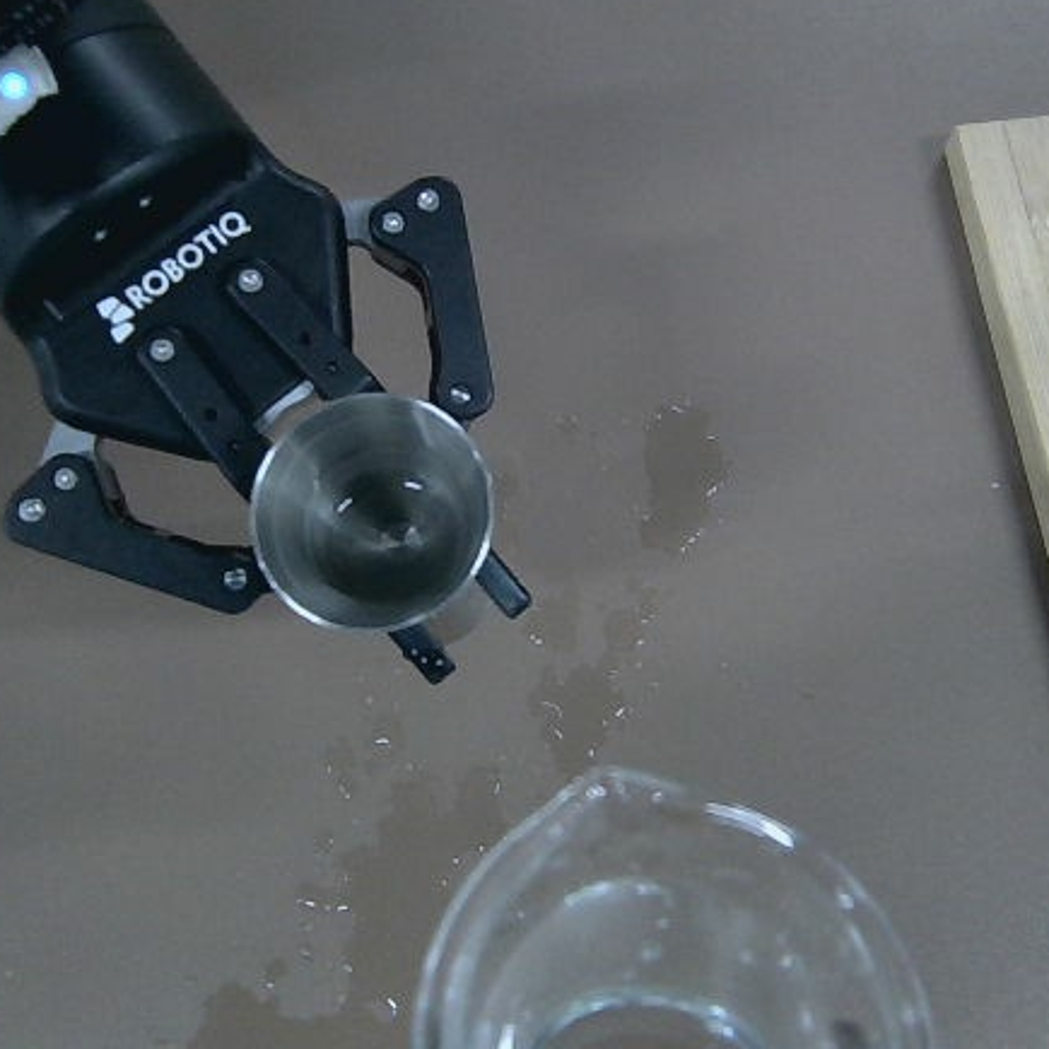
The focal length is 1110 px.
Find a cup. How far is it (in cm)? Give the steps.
Pixel: (666, 927)
Endpoints: (449, 907), (876, 907)
Size in pixels = 876 - 449 = 427 px
True size ≈ 14.8 cm
Depth = focal length * true size / size in pixels = 1110 * 14.8 / 427 = 38.5 cm
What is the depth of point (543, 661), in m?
0.418
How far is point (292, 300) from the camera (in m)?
0.260
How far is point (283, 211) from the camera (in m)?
0.266
